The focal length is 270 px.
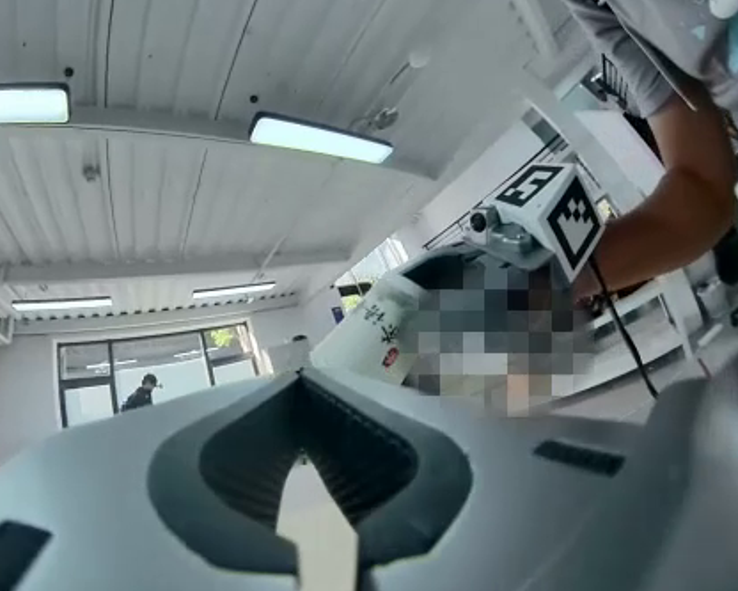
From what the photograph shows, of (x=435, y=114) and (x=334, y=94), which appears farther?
(x=435, y=114)

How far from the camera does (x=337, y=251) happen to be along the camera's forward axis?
13.191 ft

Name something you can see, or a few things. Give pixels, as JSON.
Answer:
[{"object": "cup", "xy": [392, 327]}]

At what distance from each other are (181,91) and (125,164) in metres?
0.718

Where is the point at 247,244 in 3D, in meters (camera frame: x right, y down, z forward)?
(-1.387, -0.568, 2.829)

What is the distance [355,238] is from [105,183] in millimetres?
3164

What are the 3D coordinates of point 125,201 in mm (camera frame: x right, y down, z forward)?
(-1932, -690, 1491)

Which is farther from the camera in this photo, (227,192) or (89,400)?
(89,400)

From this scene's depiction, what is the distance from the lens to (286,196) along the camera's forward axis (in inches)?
93.90

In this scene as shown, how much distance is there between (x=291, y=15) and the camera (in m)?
0.948

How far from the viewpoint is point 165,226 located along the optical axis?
1.973m

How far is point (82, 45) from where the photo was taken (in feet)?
1.522

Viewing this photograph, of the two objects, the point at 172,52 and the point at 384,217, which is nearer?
the point at 172,52

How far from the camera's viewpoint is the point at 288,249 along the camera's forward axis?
3343 millimetres

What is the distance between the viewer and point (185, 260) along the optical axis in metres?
2.578

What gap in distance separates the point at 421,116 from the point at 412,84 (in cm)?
39.8

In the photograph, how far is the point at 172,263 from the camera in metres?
2.555

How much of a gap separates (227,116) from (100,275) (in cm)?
233.4
